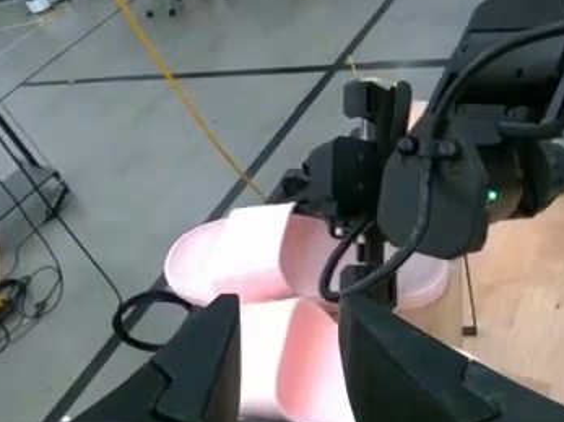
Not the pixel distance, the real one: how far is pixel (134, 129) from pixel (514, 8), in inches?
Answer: 120.5 in
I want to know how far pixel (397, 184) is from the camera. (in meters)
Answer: 0.314 m
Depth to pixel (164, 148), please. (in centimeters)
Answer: 289.1 cm
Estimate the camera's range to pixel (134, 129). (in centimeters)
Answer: 319.4 cm
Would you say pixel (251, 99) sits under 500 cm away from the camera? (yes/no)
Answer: yes
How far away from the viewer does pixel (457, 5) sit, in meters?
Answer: 2.925 m
